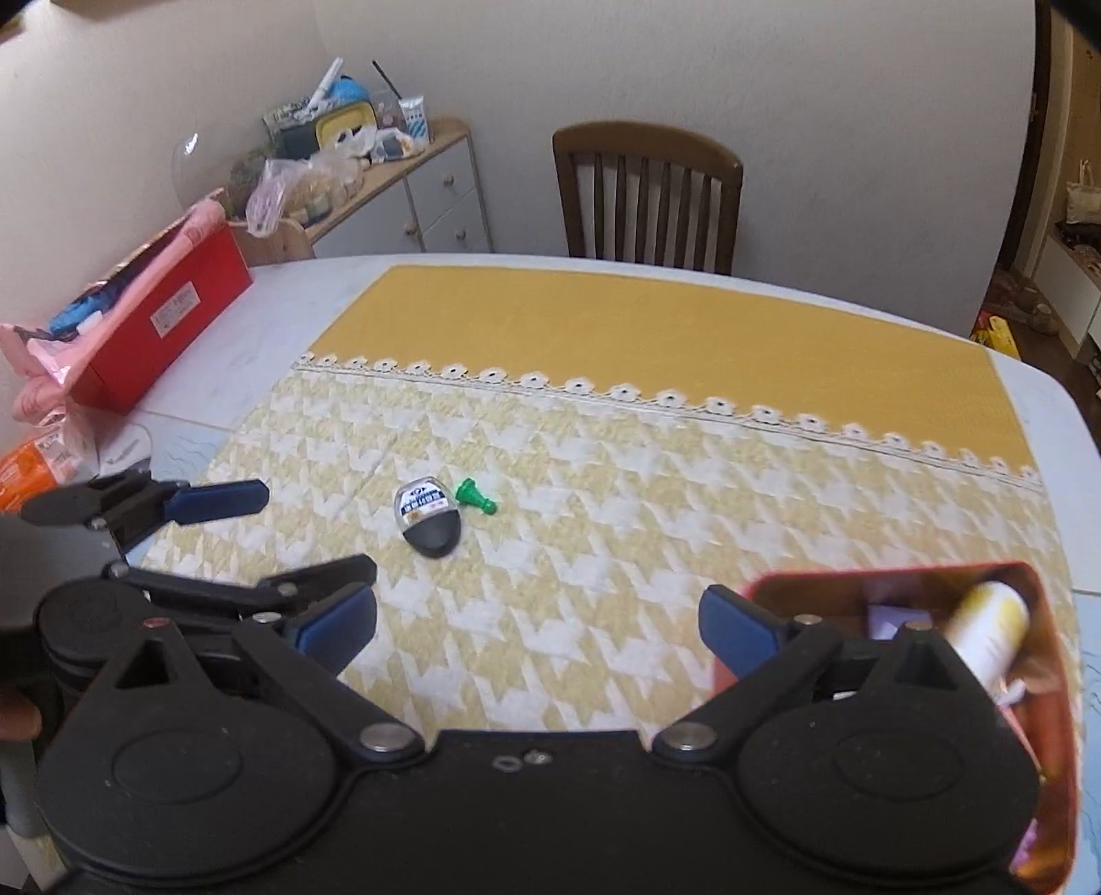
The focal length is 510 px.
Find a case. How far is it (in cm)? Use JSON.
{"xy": [425, 515], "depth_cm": 30.4}
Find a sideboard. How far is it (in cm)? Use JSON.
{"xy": [386, 186], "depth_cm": 78.2}
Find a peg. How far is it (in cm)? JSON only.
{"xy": [477, 496], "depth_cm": 31.8}
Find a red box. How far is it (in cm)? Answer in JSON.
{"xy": [162, 317], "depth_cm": 49.9}
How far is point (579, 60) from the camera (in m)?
0.804
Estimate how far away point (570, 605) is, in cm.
27.2
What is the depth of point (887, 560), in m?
0.256
